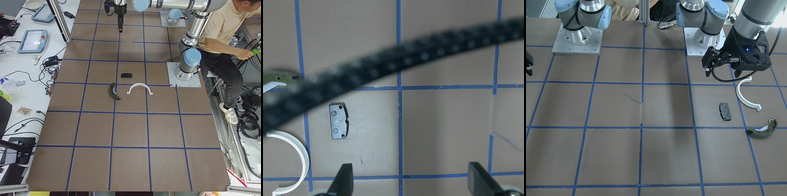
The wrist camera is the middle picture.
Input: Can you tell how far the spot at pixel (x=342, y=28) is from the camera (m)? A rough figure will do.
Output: 0.45 meters.
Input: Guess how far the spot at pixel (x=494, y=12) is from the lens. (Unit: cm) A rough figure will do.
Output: Close to 46 centimeters.
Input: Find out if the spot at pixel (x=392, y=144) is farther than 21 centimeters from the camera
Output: Yes
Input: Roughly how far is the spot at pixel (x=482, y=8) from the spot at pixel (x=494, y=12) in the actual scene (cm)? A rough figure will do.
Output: Close to 3 centimeters.
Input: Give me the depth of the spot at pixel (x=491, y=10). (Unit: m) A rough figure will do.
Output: Its depth is about 0.46 meters.
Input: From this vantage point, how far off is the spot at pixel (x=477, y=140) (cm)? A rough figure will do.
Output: The camera is 50 centimeters from the spot at pixel (x=477, y=140).
